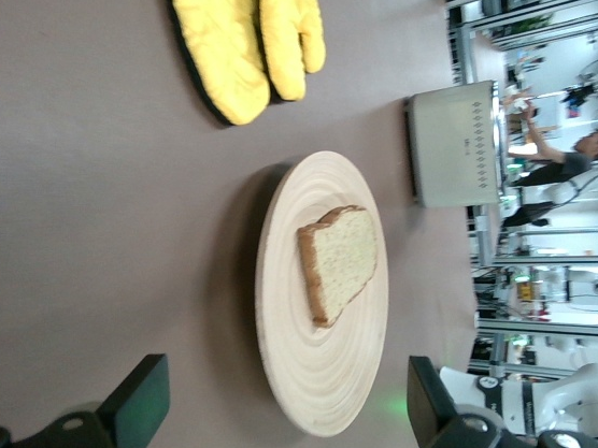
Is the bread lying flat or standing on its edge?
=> The bread is lying flat.
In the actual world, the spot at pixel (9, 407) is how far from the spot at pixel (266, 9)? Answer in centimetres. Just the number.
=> 35.8
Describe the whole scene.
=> A slice of bread sits on a round, pale plate on a grey-brown tabletop, with yellow and black gloves and a light-coloured appliance nearby. Dark gripper fingers show at the edge of the view. Behind the table is a busy workspace with metal framing, a white robot arm and a person in dark clothes.
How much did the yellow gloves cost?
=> Can't tell from the photo.
